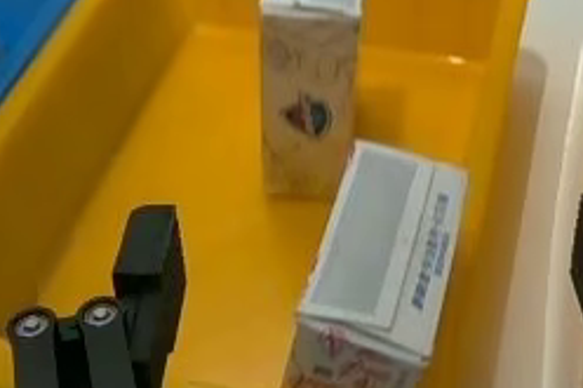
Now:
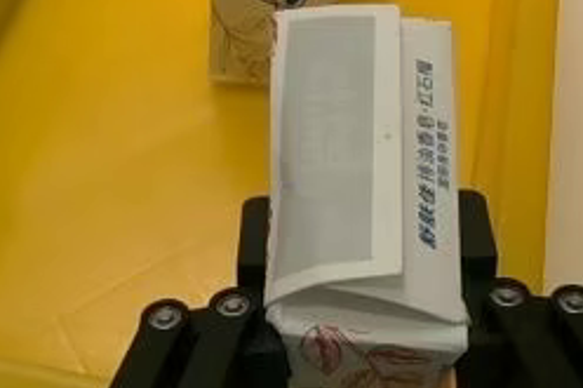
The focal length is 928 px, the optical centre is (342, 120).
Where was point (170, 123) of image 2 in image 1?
[232, 220]
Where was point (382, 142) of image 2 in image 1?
[340, 219]
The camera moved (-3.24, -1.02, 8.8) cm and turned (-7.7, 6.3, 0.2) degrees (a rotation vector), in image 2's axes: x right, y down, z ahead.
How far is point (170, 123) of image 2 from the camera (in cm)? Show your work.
In image 1: (232, 220)
Lens distortion: small
With the camera's turn undone = (232, 220) rotated by (7.7, -6.3, -0.2) degrees = (128, 96)
Disparity in x = 128 - 170 = -42 px
Pixels from centre = 128 - 342 = -214 px
Depth = (focal length · move right - pixels from centre · move ahead) / disparity = (928 · (-3.24) - (-214) · 8.8) / (-42) = (-3006.72 - (-1883.2)) / (-42) = -1123.52 / (-42) = 26.8 cm
